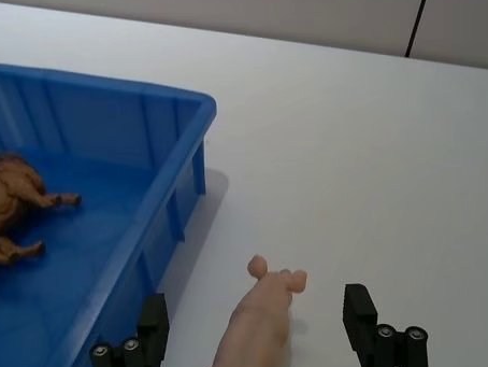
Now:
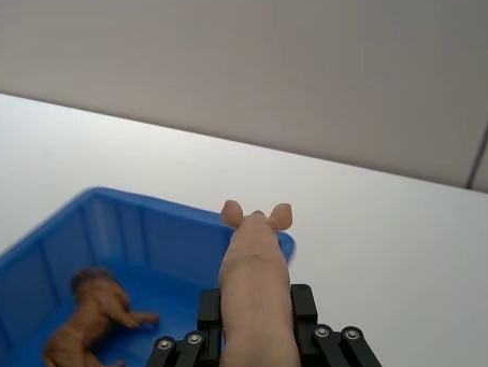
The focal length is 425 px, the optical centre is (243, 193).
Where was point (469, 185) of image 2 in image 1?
[407, 54]
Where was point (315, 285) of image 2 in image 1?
[247, 157]
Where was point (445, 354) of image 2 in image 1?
[375, 208]
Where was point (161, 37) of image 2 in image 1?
out of view
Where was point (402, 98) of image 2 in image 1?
out of view
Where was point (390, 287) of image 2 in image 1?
[323, 153]
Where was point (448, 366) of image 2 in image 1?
[378, 218]
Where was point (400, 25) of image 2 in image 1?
out of view
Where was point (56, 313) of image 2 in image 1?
out of view
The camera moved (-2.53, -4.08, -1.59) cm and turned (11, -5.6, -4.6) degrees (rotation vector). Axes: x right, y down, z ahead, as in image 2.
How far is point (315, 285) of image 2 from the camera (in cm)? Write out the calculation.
Match in image 1: (247, 157)
Lens distortion: small
Corrected for the turn = (247, 157) rotated by (-11, 5.6, 4.6) degrees = (288, 241)
Shift in y = 241 − 285 = -44 px
Pixels from centre = 241 − 193 = 48 px
Depth = (focal length × move down − pixels from centre × move ahead) / shift = (425 × (-4.08) − 48 × (-1.59)) / (-44) = (-1734 − (-76.32)) / (-44) = -1657.68 / (-44) = 37.7 cm
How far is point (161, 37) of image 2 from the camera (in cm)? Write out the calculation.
Match in image 1: out of view, so can't triangulate
Depth by eye ≈ 55.3 cm
